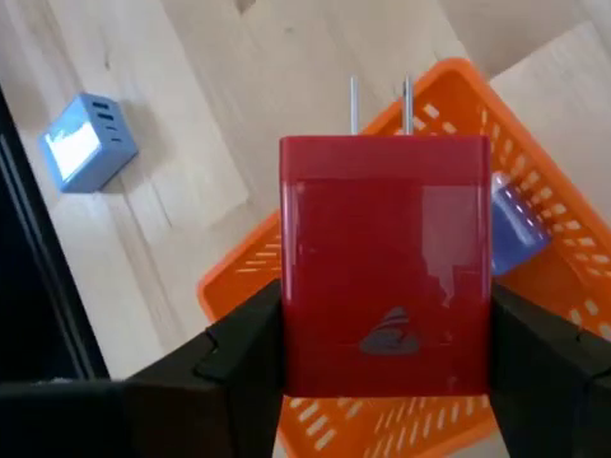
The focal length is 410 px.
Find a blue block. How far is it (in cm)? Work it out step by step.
Location: (85, 141)
Edges: (54, 176), (120, 112)
Apparent size = √((120 − 54)² + (176 − 112)²) = 92 px
True size ≈ 6.1 cm
Depth = focal length × true size ÷ apparent size = 410 × 6.1 ÷ 92 = 27.2 cm
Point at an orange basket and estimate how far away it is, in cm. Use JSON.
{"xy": [586, 280], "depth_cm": 16.9}
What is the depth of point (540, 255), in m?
0.179
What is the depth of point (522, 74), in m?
0.179
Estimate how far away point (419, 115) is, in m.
0.155
